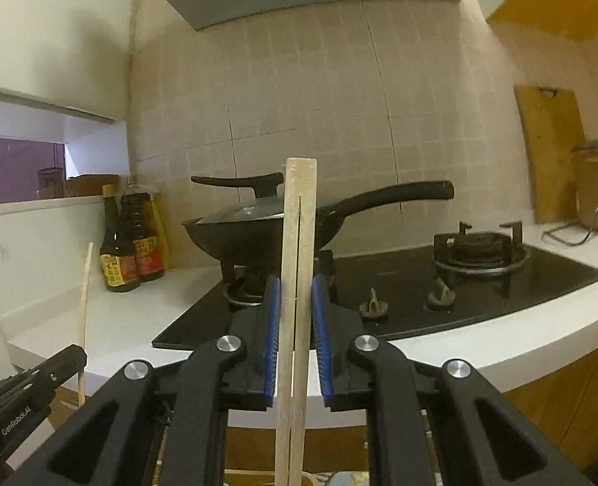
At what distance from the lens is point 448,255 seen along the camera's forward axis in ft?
1.825

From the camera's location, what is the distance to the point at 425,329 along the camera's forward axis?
13.43 inches

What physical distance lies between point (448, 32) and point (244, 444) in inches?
44.30

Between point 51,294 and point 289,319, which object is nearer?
point 289,319

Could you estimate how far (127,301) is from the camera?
23.51 inches

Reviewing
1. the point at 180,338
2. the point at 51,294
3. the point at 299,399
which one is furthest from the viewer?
the point at 51,294

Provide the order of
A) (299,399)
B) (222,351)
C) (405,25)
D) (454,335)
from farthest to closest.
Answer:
(405,25) > (454,335) > (299,399) > (222,351)

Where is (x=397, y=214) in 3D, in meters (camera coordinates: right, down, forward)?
(0.281, -0.077, 0.818)

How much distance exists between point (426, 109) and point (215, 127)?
631 millimetres

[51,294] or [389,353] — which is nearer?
[389,353]

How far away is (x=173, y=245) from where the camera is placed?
90.2cm

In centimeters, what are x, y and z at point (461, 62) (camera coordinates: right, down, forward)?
(51.1, -54.6, 70.4)

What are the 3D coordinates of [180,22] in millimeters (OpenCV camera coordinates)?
(-412, -744, 760)

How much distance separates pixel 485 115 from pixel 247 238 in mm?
803

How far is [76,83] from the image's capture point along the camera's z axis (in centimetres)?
56.6

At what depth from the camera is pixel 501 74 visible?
0.690m

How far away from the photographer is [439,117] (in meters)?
0.751

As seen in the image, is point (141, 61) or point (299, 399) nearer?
point (299, 399)

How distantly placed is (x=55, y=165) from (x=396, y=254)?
1.307 metres

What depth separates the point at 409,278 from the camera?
1.746 feet

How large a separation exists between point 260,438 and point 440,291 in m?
0.302

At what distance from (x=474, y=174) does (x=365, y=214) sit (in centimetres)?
36.6

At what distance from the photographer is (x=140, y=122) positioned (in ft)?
2.756
